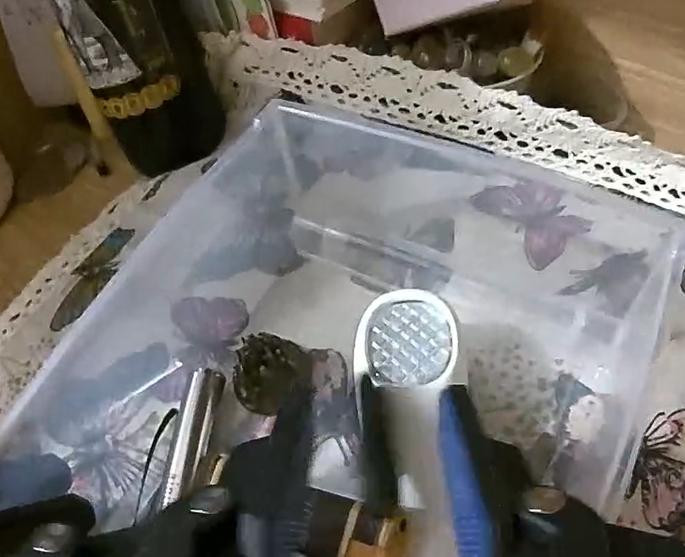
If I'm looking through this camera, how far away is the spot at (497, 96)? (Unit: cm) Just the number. 24.1
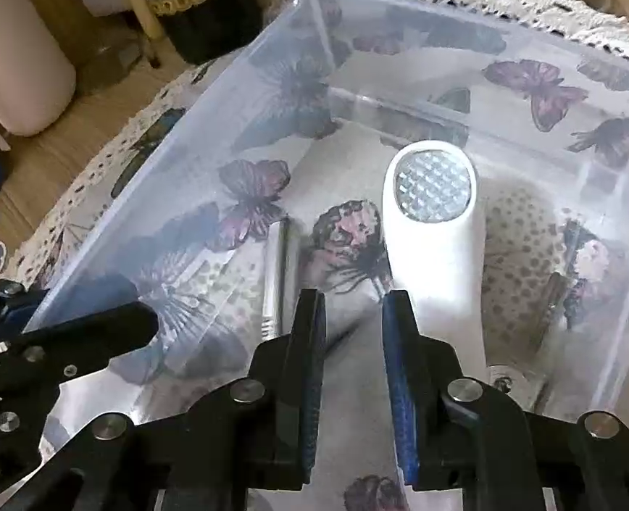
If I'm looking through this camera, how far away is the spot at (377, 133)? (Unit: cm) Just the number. 22.1
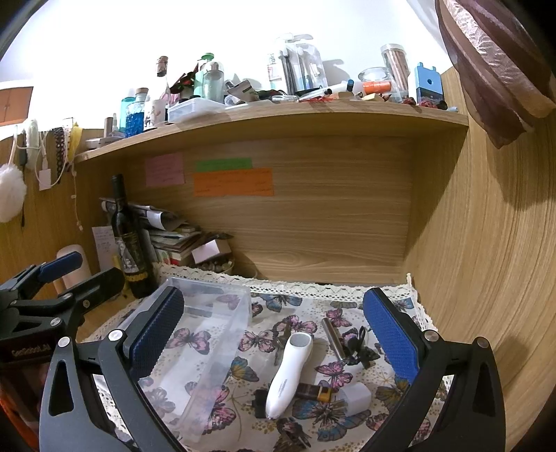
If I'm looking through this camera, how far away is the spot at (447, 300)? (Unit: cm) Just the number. 22.7
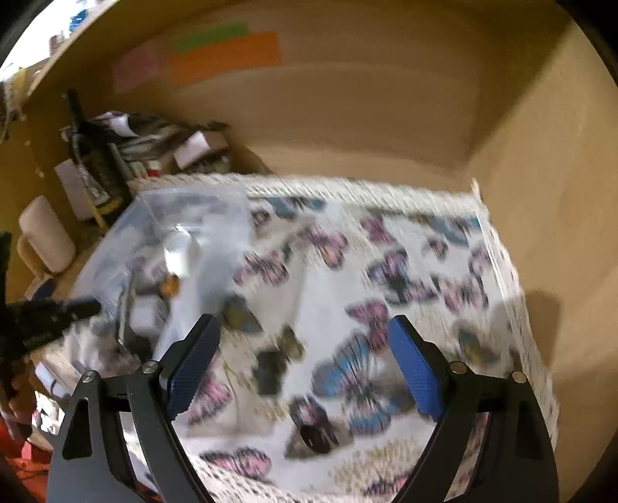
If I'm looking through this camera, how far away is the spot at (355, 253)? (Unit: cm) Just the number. 27.5
